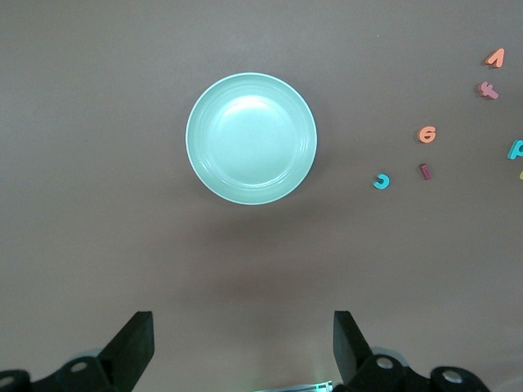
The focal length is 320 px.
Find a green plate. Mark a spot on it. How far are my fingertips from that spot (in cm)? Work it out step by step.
Where the fingertips would meet: pixel (244, 319), depth: about 16.4 cm
Green plate: pixel (251, 139), depth: about 49.6 cm
Forward = object depth - fingertip depth = 49.6 - 16.4 = 33.2 cm
Right of the fingertips: about -1.0 cm
Down from the fingertips: about -15.7 cm
Total distance = sqrt(forward^2 + right^2 + down^2) = sqrt(33.2^2 + (-1.0)^2 + (-15.7)^2) = 36.7 cm
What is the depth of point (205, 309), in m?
0.590
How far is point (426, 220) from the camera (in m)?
0.543
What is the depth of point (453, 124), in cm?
49.8
